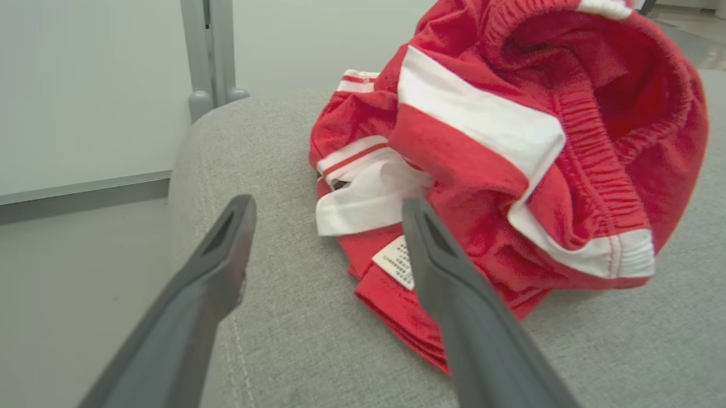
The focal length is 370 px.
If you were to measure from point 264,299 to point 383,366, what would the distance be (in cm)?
7.4

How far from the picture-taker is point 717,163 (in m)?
0.359

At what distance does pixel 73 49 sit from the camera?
1.559 ft

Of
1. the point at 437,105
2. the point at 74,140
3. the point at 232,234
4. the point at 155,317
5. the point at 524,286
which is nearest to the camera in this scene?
the point at 155,317

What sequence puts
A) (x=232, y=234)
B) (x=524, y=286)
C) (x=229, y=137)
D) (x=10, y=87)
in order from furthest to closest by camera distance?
(x=10, y=87) > (x=229, y=137) > (x=524, y=286) > (x=232, y=234)

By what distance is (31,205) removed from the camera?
25.25 inches

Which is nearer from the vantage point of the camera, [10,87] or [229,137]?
[229,137]

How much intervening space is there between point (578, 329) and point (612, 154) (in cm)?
9.1

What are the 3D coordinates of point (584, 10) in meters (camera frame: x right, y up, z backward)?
(0.094, 0.082, -0.161)

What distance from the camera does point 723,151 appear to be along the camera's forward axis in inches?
14.96

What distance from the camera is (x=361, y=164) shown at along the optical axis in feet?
0.750

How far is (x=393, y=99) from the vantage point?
210mm

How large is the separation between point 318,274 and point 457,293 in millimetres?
144

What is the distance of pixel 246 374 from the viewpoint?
187 mm

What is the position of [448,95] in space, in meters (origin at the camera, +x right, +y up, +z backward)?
(0.039, 0.051, -0.175)

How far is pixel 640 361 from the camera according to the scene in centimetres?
19.4

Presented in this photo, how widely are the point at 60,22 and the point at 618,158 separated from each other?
650 millimetres

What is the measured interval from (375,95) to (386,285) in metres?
0.110

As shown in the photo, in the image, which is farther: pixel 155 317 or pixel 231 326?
pixel 231 326

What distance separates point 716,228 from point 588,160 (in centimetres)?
19.2

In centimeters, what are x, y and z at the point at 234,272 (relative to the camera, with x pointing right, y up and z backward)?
(-3.1, -1.7, -8.7)

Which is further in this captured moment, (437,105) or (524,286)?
(524,286)

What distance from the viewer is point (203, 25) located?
1.784ft
